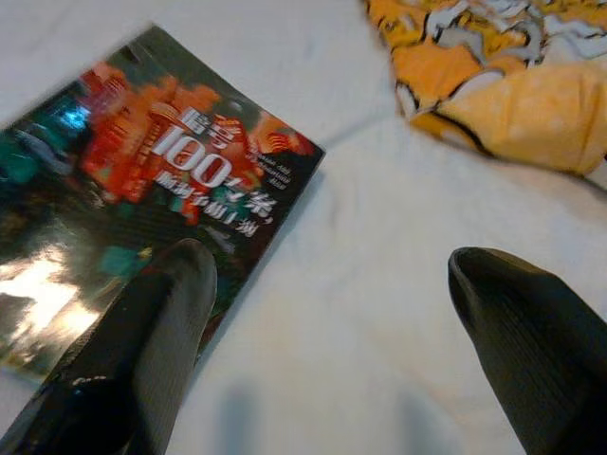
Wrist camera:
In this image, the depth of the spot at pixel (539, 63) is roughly 431 mm.
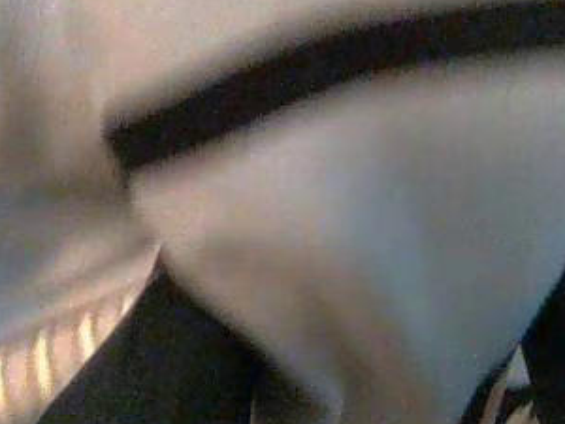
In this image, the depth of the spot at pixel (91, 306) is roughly 116 mm.
